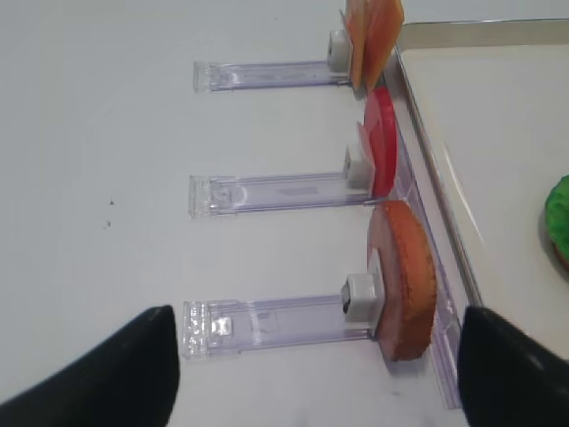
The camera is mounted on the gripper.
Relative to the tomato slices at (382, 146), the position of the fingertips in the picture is lower.
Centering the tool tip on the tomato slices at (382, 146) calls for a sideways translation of 4.9 cm right.
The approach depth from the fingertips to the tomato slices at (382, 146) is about 23.4 cm.
